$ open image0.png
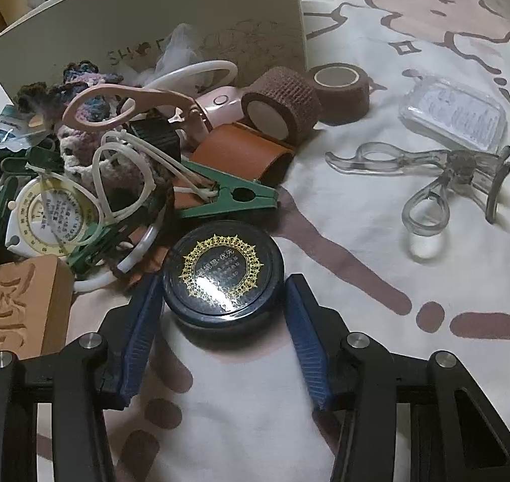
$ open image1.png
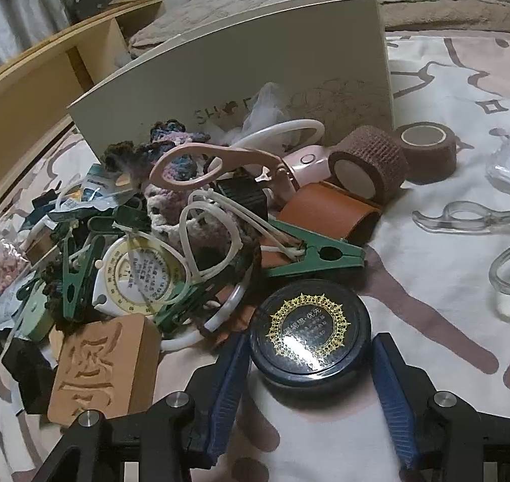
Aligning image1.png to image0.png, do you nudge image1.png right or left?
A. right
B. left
B. left
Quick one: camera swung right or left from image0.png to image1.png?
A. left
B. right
A. left
